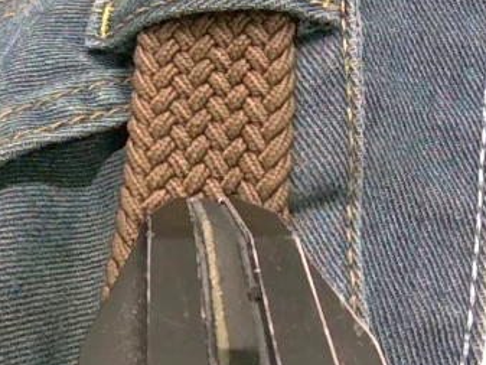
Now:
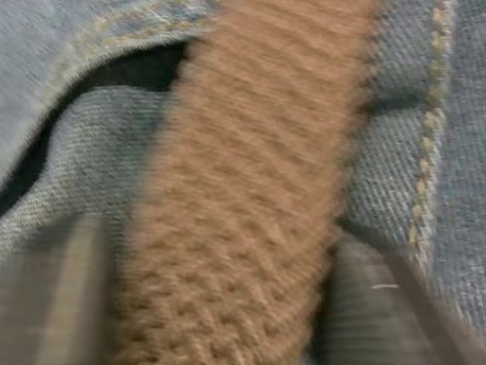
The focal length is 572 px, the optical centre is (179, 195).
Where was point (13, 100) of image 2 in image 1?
out of view
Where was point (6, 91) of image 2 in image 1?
out of view
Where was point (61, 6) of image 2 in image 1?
out of view
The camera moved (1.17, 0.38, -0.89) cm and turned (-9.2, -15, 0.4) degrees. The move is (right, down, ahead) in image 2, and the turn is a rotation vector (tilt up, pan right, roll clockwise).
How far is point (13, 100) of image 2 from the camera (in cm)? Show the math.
In image 1: out of view, so can't triangulate
Estimated depth ~ 13.6 cm
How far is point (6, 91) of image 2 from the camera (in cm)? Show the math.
In image 1: out of view, so can't triangulate
Estimated depth ~ 13.8 cm
